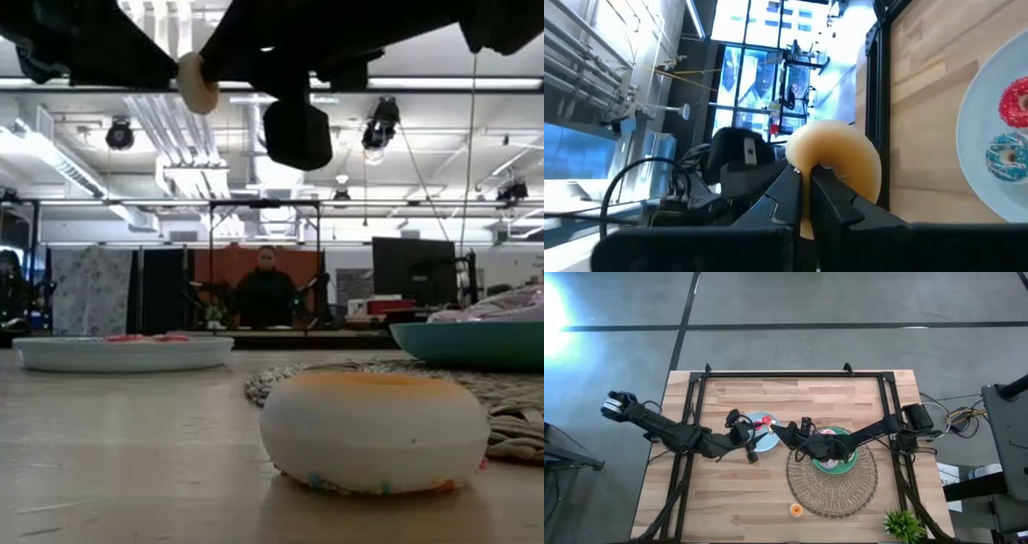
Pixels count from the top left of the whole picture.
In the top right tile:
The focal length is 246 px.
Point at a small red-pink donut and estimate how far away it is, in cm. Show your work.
Position in the image: (1016, 103)
Endpoints: (1013, 82), (1013, 126)
Apparent size = 126 - 82 = 44 px
Physical size: about 4.3 cm
Depth = focal length * physical size / apparent size = 246 * 4.3 / 44 = 24.0 cm
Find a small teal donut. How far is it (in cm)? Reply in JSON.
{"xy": [1005, 157], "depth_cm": 23.1}
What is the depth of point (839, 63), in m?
3.46
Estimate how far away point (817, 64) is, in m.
4.33
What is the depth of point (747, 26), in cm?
436.6
